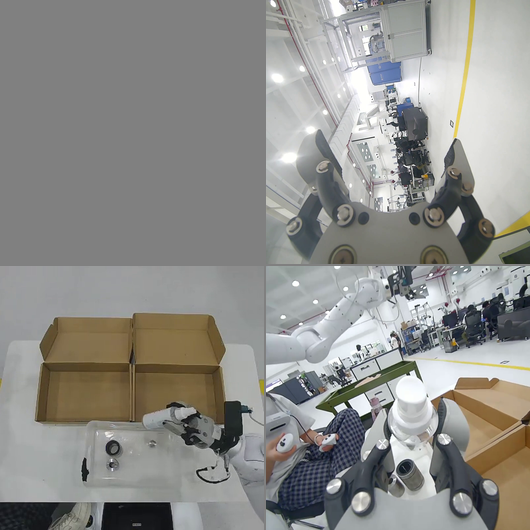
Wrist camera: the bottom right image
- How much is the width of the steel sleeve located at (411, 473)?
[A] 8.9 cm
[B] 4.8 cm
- B
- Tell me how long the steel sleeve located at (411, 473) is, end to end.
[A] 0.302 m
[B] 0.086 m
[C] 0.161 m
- B
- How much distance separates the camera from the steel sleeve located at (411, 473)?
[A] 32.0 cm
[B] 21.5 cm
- A
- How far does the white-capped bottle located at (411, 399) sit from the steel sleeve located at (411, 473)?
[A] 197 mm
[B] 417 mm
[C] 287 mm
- C
